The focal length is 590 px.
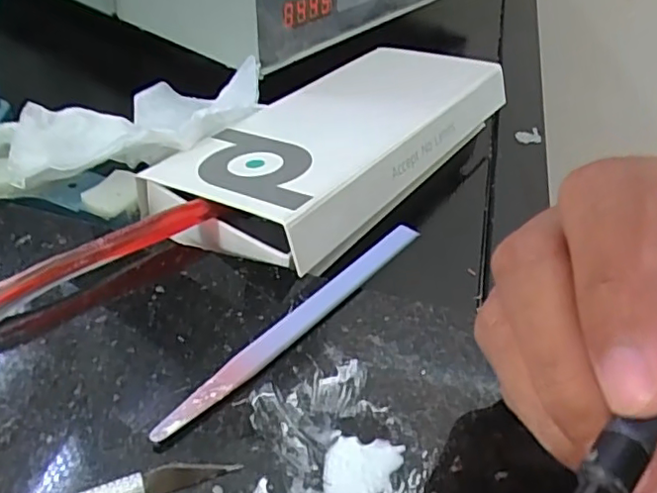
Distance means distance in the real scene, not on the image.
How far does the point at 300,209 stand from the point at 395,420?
0.087 m

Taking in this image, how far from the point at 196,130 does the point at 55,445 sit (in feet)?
0.538

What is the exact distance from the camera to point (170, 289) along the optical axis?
224 millimetres

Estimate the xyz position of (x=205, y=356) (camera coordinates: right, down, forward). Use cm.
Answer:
(-4.2, 3.8, 20.3)

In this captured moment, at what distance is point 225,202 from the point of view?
0.241 m

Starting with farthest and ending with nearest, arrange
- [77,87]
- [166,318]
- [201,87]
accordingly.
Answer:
[77,87]
[201,87]
[166,318]

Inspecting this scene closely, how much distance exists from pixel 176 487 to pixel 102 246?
9.5 cm

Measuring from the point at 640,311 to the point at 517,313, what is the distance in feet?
0.083

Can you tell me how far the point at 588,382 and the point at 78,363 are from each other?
0.511ft

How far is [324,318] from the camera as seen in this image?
0.713 ft

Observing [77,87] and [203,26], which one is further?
[77,87]

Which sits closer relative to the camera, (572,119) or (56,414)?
(56,414)

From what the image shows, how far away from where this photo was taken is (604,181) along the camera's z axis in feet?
0.387

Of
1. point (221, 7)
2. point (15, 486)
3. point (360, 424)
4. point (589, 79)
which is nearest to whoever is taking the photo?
point (15, 486)

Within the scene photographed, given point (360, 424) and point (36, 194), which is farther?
point (36, 194)

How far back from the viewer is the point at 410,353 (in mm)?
210

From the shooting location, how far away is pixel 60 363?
194 millimetres

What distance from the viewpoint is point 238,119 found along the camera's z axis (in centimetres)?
31.4

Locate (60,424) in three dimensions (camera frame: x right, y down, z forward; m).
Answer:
(-0.080, 0.053, 0.178)

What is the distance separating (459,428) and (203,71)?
0.297m

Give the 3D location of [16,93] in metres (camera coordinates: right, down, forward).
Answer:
(-0.259, -0.127, 0.491)

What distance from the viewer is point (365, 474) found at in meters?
0.173

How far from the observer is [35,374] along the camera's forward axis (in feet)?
0.625
